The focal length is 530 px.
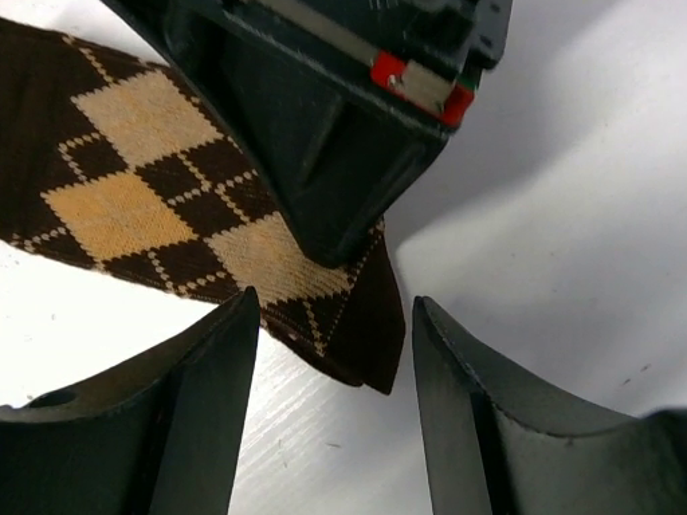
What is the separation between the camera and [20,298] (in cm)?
22.0

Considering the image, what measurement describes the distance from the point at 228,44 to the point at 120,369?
0.077 m

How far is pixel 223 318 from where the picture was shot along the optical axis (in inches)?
4.75

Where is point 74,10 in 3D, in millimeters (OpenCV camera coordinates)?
(-115, -106, 222)

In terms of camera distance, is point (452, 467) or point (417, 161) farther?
point (417, 161)

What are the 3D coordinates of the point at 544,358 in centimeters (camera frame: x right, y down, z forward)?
(7.0, 3.5, 18.2)

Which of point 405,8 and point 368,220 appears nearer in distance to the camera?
point 405,8

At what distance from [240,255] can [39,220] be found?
74mm

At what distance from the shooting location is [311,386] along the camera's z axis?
0.645 feet

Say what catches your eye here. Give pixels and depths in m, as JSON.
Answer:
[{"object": "socks", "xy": [130, 175], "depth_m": 0.189}]

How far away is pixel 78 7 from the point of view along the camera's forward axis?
0.727 feet

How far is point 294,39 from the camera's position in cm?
9.9

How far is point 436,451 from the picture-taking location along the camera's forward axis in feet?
0.361

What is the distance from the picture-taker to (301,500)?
7.69 inches

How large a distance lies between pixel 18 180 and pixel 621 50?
0.726ft

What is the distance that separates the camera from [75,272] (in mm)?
216

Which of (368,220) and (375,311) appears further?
(375,311)

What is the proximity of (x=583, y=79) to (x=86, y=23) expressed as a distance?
20.2cm
